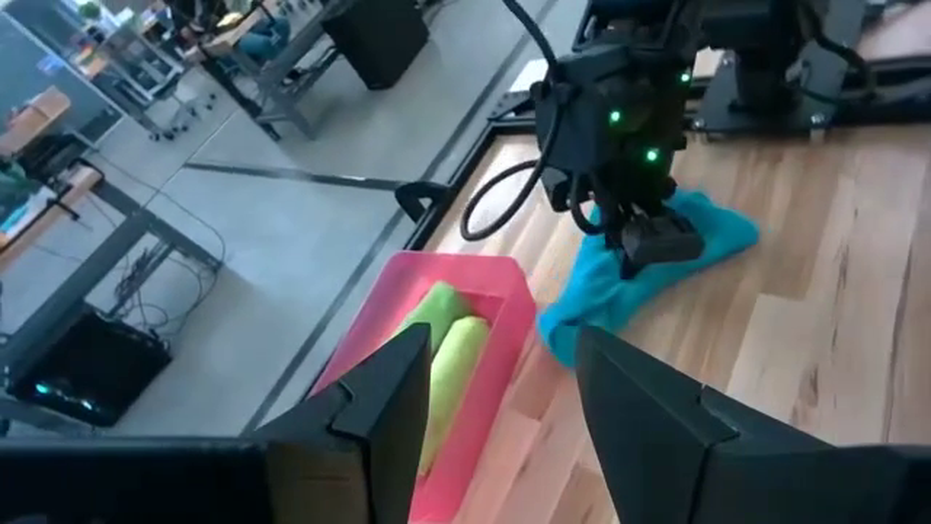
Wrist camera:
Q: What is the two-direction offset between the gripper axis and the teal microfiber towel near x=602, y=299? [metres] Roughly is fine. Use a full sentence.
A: The alignment correction needed for the teal microfiber towel near x=602, y=299 in the end effector's frame is 0.11 metres right and 0.12 metres down.
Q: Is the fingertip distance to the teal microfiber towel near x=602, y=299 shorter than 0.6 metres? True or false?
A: true
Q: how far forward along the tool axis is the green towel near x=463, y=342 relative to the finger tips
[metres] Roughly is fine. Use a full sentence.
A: The gripper's remaining advance to be level with the green towel near x=463, y=342 is 0.31 metres.
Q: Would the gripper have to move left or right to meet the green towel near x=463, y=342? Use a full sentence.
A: For alignment with the green towel near x=463, y=342, the direction of travel is left.
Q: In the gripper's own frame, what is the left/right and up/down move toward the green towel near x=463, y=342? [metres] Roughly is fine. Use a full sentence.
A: To line the gripper up with the green towel near x=463, y=342 in its own frame, it should move 0.02 metres left and 0.17 metres down.
